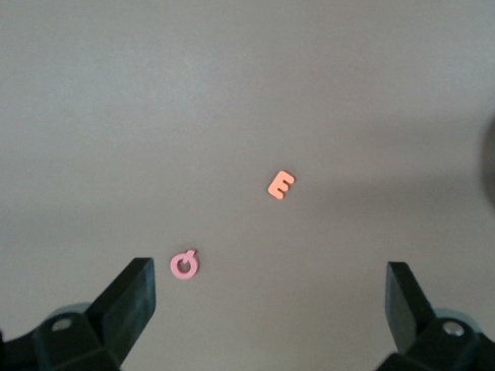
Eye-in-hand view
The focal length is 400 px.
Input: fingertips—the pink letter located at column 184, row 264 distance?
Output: 361 millimetres.
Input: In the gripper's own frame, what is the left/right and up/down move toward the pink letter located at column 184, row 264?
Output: 128 millimetres left; 131 millimetres down.
